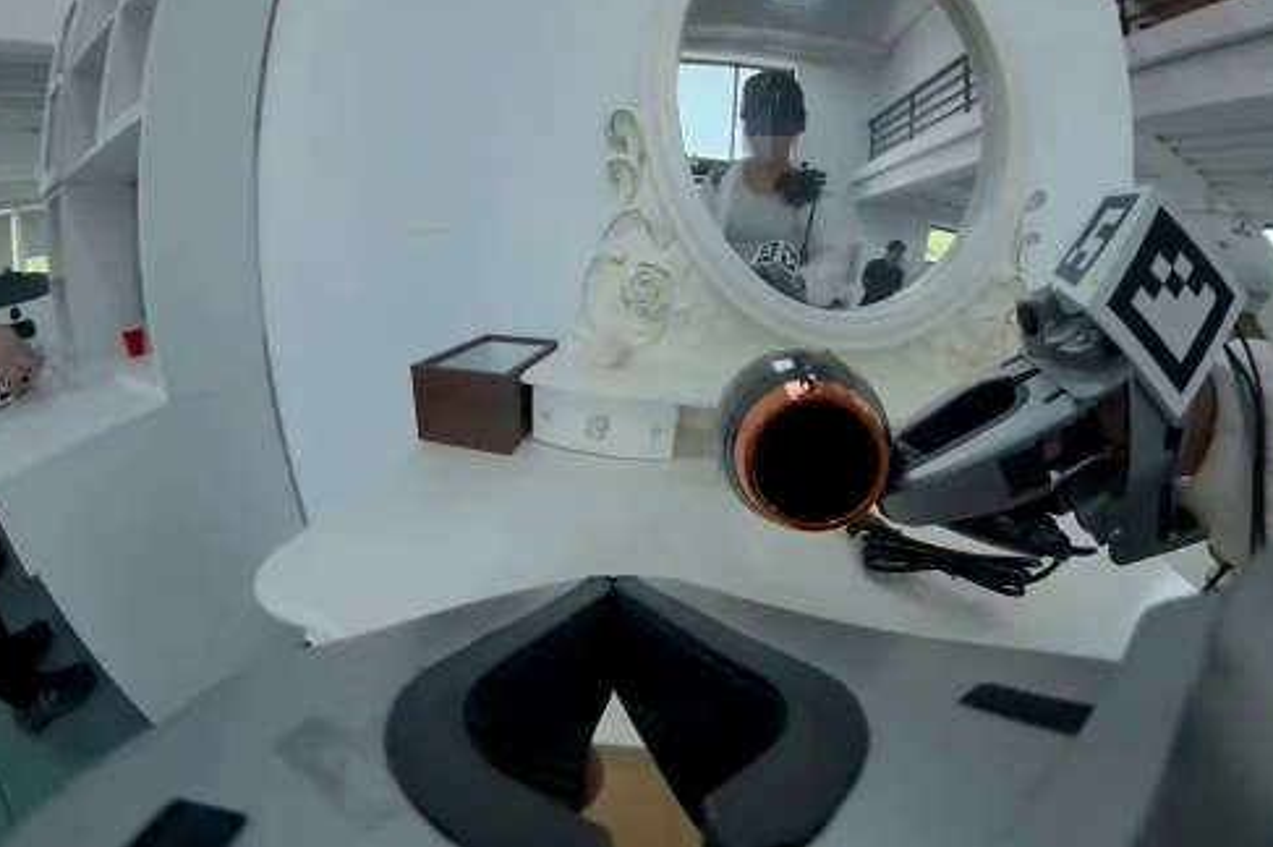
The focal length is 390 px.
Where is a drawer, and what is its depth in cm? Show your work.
Location: (605, 427)
Edge pixels: (533, 416), (676, 435)
Apparent span = sqrt((676 - 533)**2 + (435 - 416)**2) = 144 px
Real span ~ 16.7 cm
Depth = focal length * real span / apparent span = 390 * 16.7 / 144 = 45.2 cm
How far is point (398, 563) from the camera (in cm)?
27.2
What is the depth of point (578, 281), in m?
0.56
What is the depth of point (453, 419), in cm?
44.1
